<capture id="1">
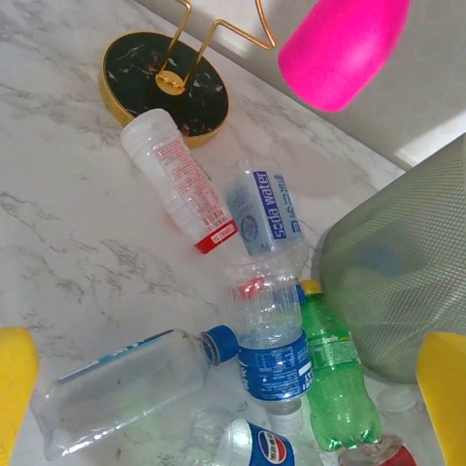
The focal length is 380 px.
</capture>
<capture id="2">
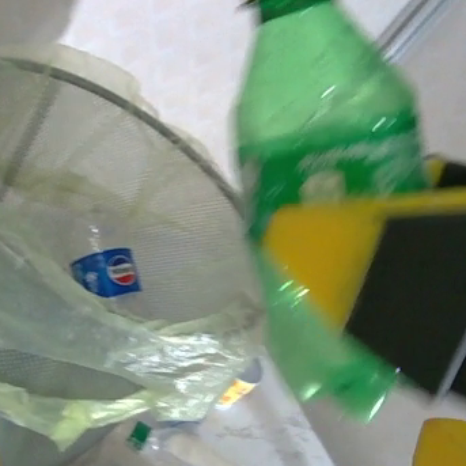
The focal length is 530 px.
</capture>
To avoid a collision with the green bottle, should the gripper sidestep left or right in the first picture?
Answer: Left.
